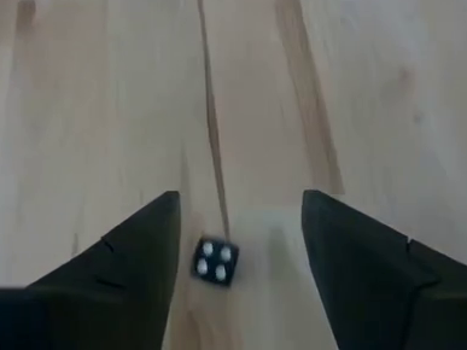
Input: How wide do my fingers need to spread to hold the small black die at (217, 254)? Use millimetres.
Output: Close to 15mm.
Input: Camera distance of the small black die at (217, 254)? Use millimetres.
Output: It's 135mm away.
